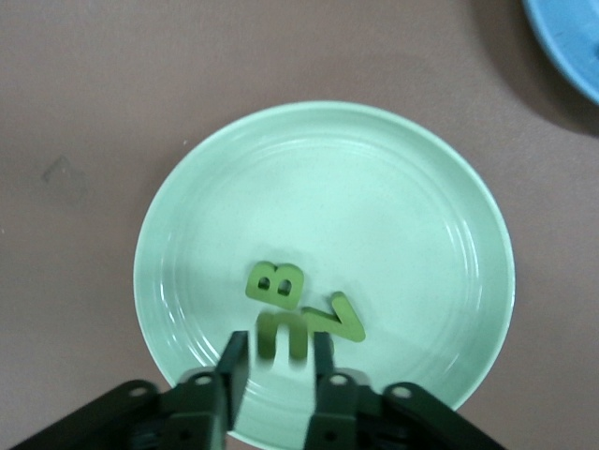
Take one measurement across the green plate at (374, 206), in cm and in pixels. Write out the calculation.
Actual size ~ 19.4 cm
Edges: (138, 316), (504, 222)
Size in pixels = sqrt((504 - 138)**2 + (316 - 222)**2) = 378 px
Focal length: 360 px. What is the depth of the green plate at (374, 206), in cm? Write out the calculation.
Distance from the camera = focal length * actual size / size in pixels = 360 * 19.4 / 378 = 18.5 cm
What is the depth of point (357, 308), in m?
0.21
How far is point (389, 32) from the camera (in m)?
0.18
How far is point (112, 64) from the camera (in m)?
0.19
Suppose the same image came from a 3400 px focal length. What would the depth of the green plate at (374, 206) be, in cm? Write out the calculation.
Distance from the camera = focal length * actual size / size in pixels = 3400 * 19.4 / 378 = 174.5 cm
